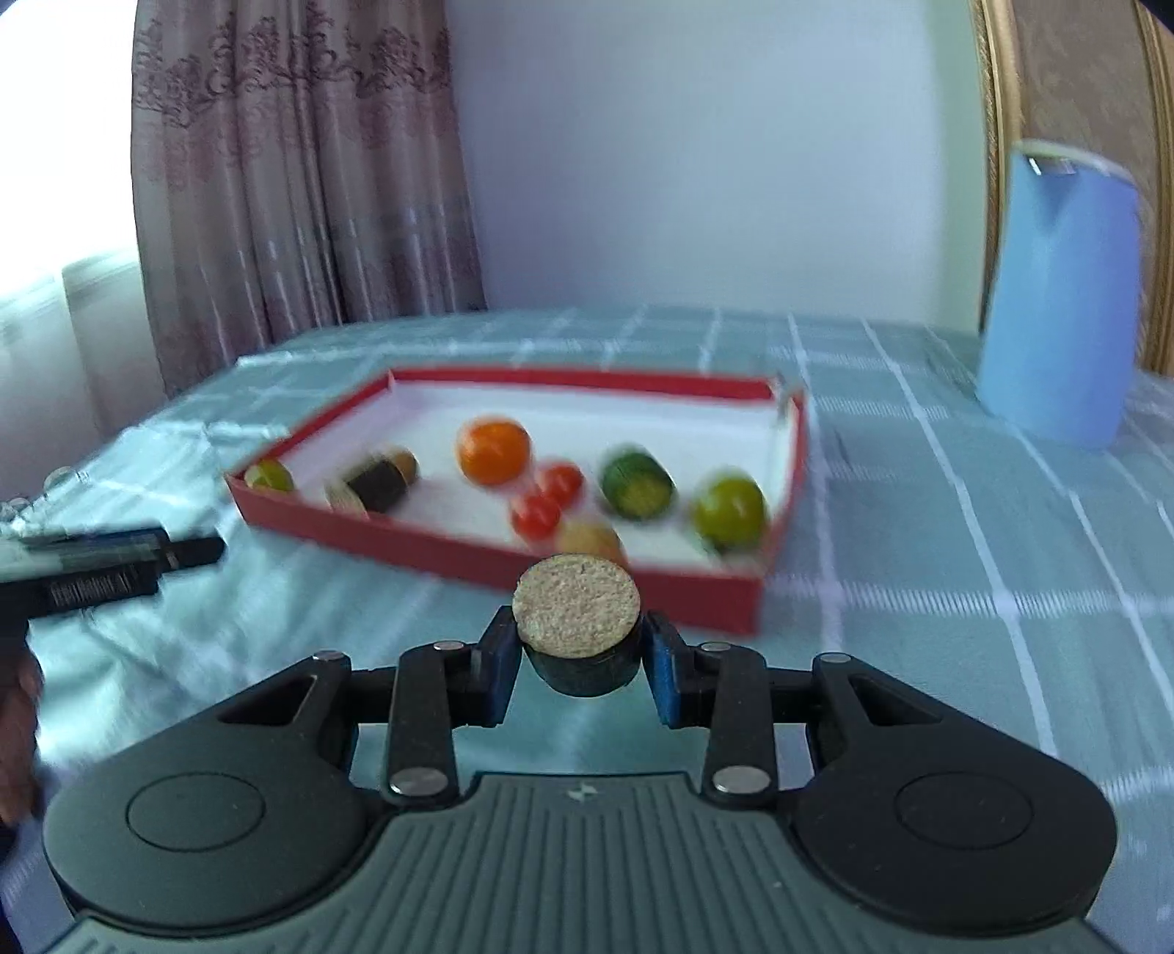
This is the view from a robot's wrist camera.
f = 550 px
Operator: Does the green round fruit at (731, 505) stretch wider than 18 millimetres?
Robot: Yes.
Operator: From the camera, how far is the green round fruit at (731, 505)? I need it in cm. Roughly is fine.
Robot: 23 centimetres.
